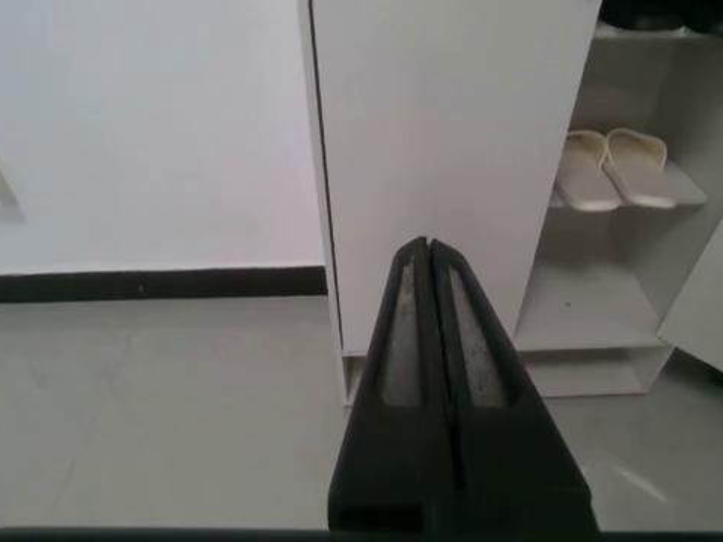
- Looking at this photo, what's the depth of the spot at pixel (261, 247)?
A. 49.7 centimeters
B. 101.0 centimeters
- B
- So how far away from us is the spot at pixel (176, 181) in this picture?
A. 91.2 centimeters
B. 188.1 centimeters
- A
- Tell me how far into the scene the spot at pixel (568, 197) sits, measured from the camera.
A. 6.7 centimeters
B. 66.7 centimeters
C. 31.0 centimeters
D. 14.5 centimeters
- B
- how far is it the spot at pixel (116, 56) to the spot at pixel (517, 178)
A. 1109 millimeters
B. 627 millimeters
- B
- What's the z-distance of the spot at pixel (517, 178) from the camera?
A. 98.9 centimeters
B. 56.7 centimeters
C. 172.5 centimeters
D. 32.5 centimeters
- B
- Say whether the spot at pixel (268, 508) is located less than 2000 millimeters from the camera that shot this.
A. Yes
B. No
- A
